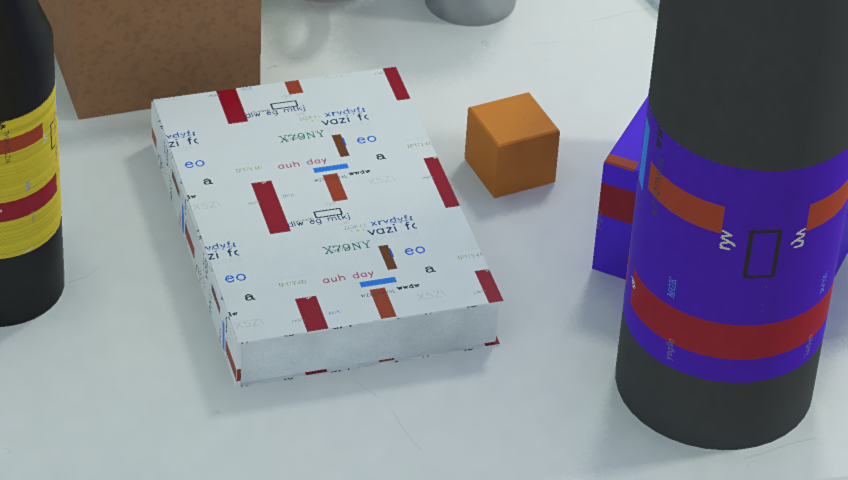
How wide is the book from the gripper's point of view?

Roughly 0.13 m.

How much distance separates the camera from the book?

Roughly 1.30 m.

